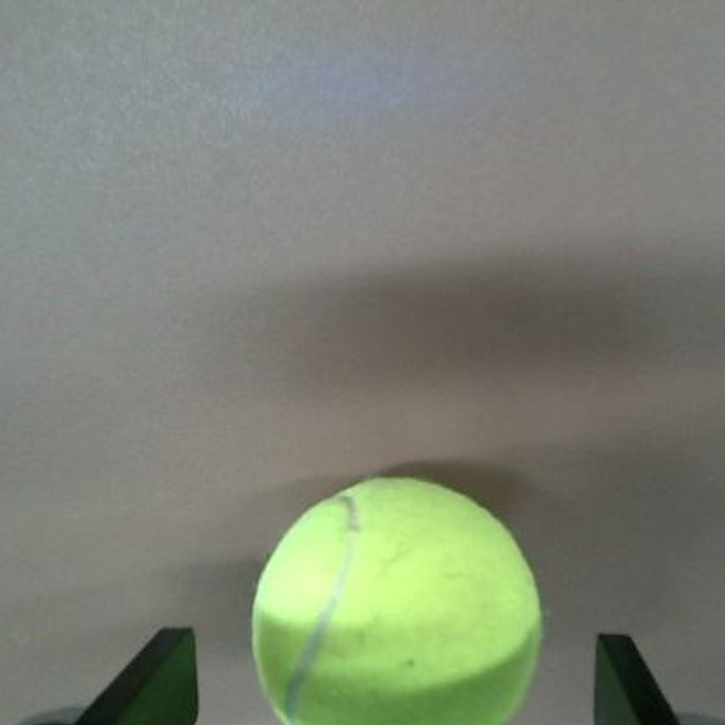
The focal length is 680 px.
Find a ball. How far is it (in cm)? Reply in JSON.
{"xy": [396, 625], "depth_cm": 13.9}
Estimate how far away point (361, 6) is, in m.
0.154
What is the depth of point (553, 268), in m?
0.175
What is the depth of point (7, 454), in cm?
17.6
